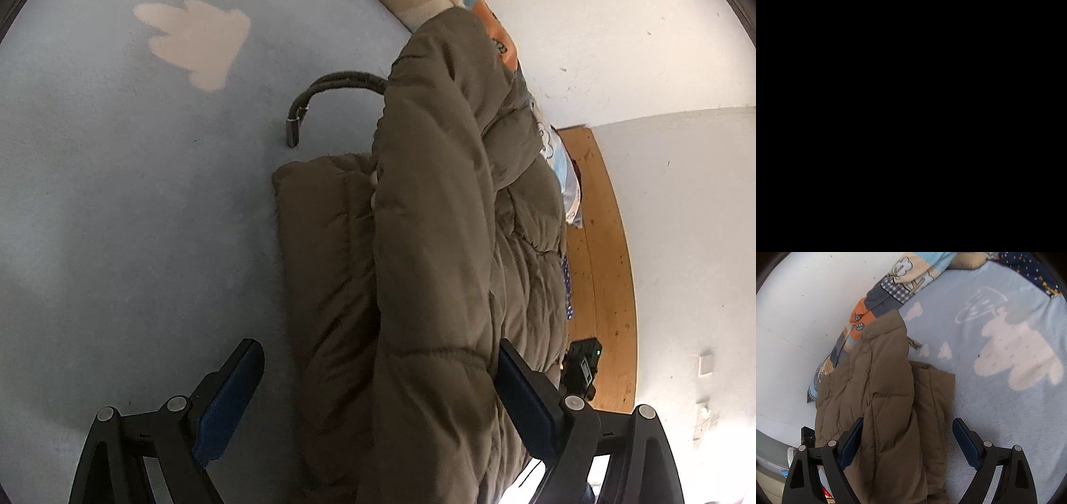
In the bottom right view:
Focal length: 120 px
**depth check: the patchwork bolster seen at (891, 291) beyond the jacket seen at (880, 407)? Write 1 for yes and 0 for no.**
1

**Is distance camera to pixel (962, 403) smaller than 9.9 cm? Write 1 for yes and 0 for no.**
0

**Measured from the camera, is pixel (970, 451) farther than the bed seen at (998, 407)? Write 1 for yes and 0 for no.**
0

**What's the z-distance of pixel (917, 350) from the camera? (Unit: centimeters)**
Roughly 23.5 cm.

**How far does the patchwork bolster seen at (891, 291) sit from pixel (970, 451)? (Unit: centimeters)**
Roughly 50.2 cm.

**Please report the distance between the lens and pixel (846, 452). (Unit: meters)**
Roughly 0.065 m.

